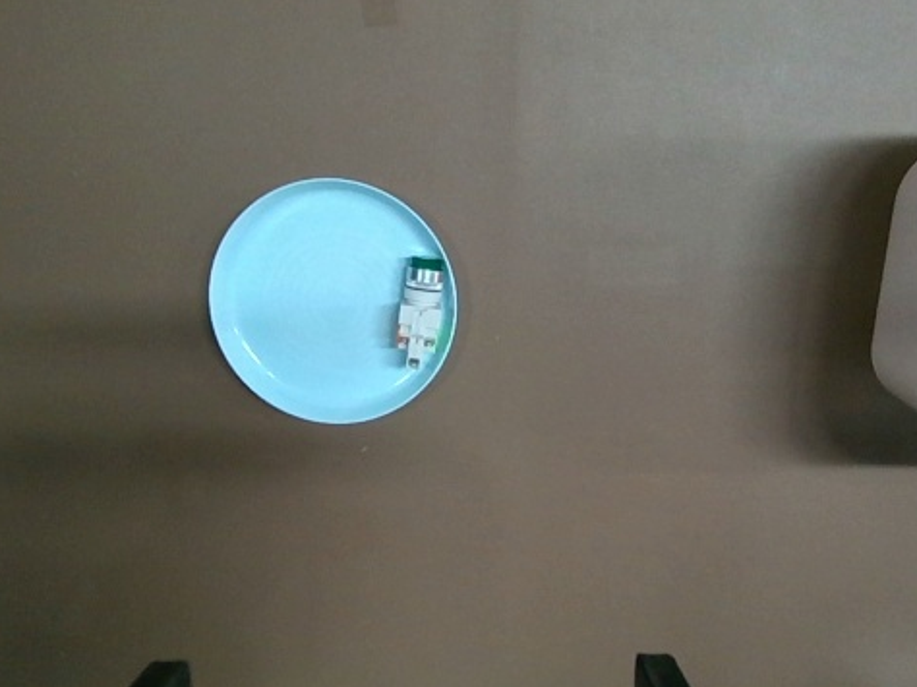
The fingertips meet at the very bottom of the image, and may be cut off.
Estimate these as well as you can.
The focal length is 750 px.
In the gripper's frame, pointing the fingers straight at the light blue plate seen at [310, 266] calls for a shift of 10.7 centimetres to the left and 12.1 centimetres up.
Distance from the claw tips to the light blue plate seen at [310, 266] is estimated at 44.5 centimetres.
